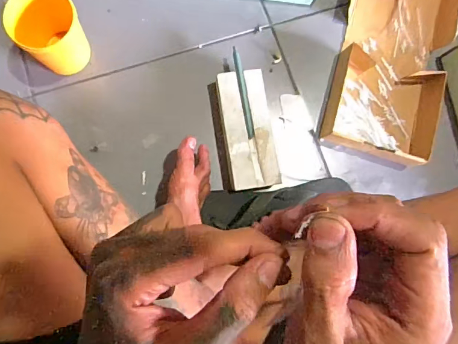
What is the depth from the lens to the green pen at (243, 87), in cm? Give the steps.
Opposite edges: (234, 47), (252, 138)
True size across the view: about 14.3 cm
Apparent size = sqrt((252 - 234)^2 + (138 - 47)^2) = 93 px
Focal length: about 380 px
Distance from the camera = focal length * true size / apparent size = 380 * 14.3 / 93 = 58.4 cm
